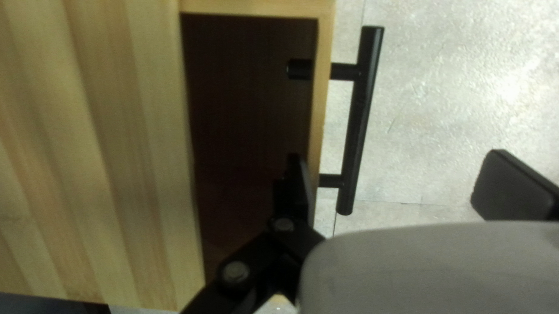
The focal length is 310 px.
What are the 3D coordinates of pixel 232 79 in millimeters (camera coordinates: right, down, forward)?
(-37, -67, 260)

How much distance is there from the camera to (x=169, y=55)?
0.109 m

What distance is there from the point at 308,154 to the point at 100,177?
0.295 feet

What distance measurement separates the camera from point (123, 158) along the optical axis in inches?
5.07

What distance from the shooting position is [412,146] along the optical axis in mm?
288

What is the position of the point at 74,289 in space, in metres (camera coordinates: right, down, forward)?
(-0.113, 0.073, 0.175)

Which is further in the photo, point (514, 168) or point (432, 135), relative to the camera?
point (432, 135)

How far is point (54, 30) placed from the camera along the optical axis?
0.356ft

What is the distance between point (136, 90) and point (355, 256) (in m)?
0.094

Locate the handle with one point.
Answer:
[359,111]

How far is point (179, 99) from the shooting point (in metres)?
0.116

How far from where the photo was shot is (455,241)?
0.078 m

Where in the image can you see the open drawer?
[323,128]

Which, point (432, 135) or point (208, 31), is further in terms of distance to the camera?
point (432, 135)

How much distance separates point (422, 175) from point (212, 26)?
9.07 inches

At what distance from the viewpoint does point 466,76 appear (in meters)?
0.256

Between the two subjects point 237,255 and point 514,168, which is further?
point 514,168

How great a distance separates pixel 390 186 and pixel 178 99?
0.248 m

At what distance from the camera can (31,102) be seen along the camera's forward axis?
12.2cm
